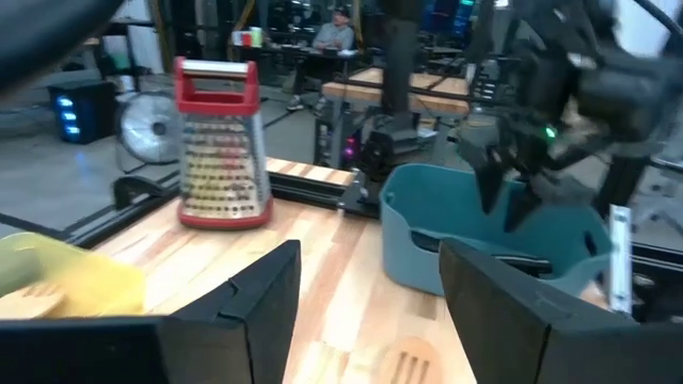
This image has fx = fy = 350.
* **the slotted turner near (411, 364) left-right offset relative to the gripper:** right 2.5 inches
* **in-hand camera vertical offset from the gripper's centerline to the slotted turner near (411, 364):** down 9.6 inches
